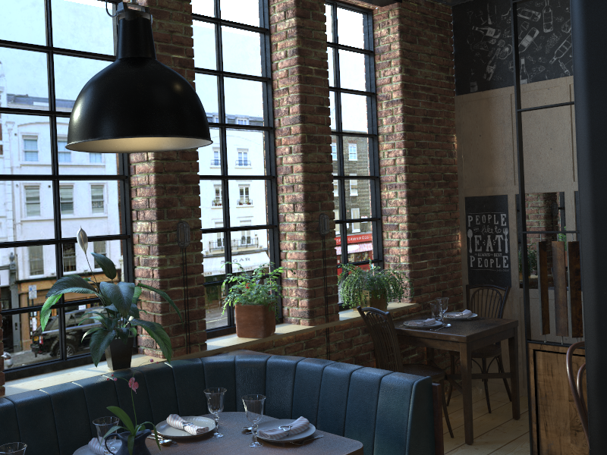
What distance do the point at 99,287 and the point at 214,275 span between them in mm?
1045

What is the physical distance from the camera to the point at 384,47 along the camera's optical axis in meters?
5.48

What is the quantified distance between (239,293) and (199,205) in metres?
0.86

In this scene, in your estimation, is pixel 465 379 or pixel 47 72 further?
pixel 465 379

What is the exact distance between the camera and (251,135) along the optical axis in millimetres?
4545

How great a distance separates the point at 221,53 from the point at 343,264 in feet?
6.02

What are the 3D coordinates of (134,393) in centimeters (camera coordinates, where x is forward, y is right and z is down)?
(325, -83, 82)

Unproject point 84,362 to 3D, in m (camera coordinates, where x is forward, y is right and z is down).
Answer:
(3.52, -1.18, 0.73)

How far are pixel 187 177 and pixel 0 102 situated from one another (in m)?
1.07

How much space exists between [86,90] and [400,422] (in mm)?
1944

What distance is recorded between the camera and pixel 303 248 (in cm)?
453

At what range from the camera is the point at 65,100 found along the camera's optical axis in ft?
11.5

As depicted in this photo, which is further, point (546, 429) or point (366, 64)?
point (366, 64)

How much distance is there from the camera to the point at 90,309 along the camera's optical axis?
360cm

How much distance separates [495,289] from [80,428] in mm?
3740

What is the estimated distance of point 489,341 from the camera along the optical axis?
15.7ft

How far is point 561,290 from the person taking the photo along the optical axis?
12.2 ft

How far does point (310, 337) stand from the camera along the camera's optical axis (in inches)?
178

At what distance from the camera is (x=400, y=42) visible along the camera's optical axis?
5.39 m

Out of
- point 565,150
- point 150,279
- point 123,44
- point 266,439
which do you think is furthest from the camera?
point 565,150

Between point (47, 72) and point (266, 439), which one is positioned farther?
point (47, 72)

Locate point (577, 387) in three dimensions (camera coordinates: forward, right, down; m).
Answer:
(3.18, 1.22, 0.72)

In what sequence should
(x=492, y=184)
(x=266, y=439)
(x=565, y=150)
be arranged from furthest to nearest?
1. (x=492, y=184)
2. (x=565, y=150)
3. (x=266, y=439)
